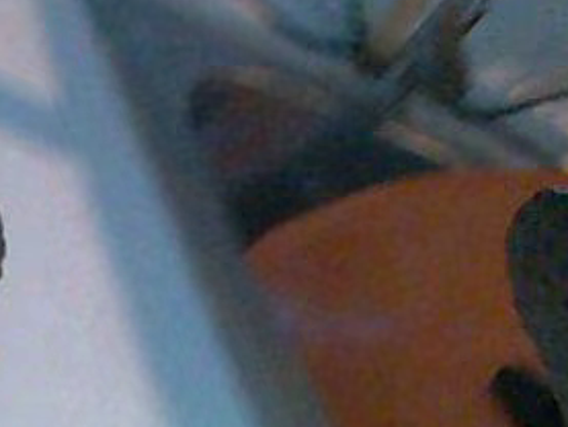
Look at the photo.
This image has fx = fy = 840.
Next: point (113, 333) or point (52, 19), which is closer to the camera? point (113, 333)
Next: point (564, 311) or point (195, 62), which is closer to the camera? point (564, 311)
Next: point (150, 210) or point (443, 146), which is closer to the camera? point (150, 210)
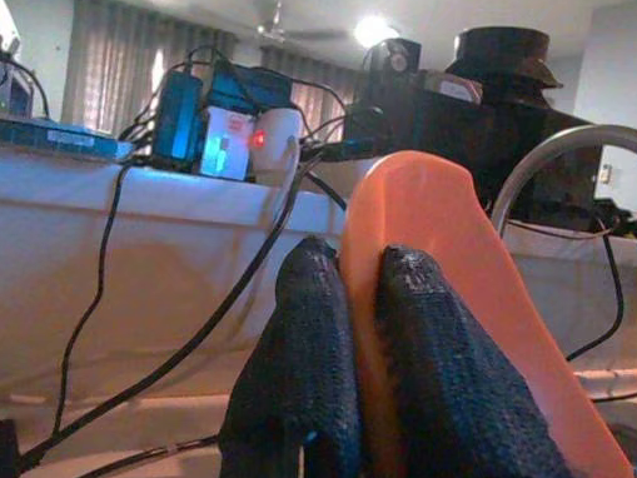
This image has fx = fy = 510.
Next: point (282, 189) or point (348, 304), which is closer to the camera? point (348, 304)
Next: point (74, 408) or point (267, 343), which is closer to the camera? point (267, 343)
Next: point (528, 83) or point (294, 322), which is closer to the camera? point (294, 322)
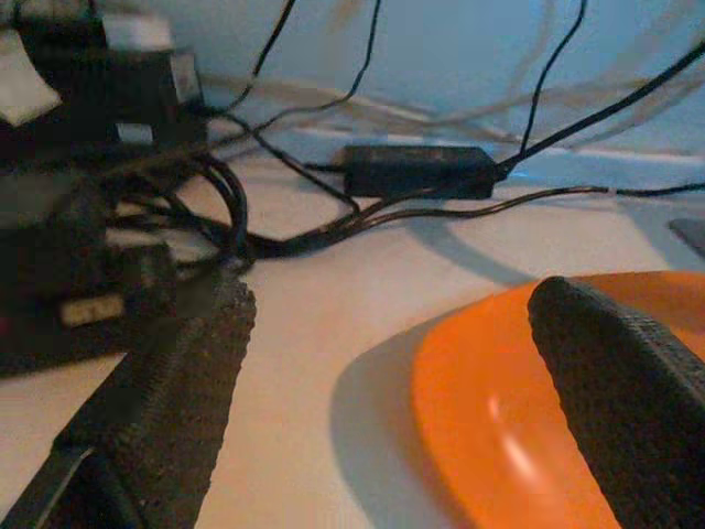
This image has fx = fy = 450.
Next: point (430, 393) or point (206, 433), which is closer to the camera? point (206, 433)
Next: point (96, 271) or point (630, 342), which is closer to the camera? point (630, 342)
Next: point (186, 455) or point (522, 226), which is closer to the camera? point (186, 455)
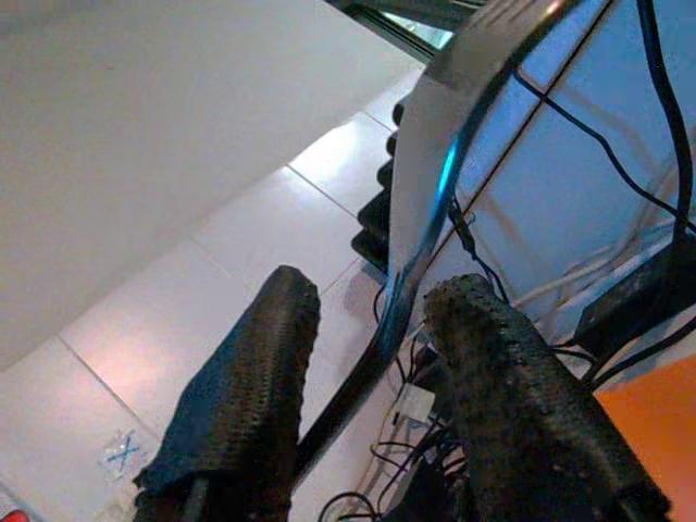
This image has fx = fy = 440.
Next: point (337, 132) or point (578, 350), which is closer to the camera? point (578, 350)
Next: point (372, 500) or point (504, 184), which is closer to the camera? point (504, 184)
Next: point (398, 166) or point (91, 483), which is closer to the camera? point (398, 166)
